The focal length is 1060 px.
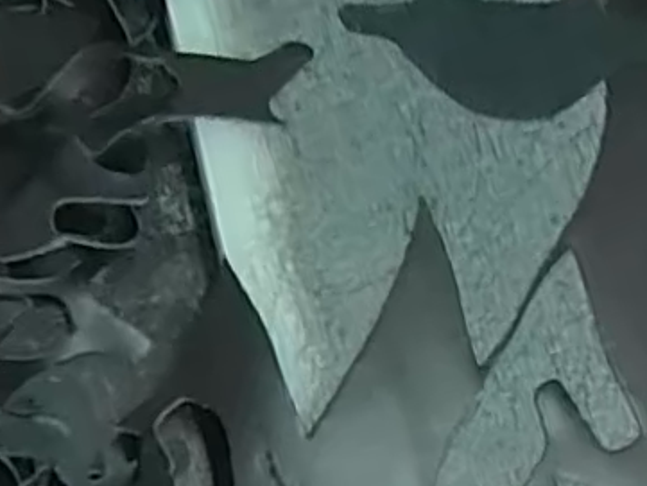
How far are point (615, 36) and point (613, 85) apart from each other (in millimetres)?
24

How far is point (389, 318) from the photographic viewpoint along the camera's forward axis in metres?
0.448

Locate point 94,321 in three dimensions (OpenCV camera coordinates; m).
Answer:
(-0.101, 0.035, 0.463)

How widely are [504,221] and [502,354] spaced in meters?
0.063

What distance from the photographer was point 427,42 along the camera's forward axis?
502mm

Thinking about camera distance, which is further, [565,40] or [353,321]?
[565,40]

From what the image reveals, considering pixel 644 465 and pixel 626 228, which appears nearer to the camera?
pixel 644 465

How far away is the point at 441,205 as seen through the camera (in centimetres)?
47.4

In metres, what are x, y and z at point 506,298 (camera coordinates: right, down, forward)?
(0.079, 0.024, 0.457)

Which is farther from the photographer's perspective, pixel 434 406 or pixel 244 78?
pixel 244 78

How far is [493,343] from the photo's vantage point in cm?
44.7

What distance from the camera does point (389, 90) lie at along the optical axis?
491 mm

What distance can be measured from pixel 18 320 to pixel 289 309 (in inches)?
4.68

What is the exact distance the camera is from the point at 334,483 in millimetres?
415

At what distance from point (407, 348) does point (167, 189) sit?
5.57 inches

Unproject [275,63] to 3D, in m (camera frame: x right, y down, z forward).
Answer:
(-0.022, -0.081, 0.490)

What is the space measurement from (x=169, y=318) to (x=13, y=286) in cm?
7.0

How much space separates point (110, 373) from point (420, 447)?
0.140 m

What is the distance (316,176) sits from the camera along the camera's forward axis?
471mm

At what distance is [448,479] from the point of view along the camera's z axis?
0.419 meters

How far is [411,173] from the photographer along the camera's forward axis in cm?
47.8
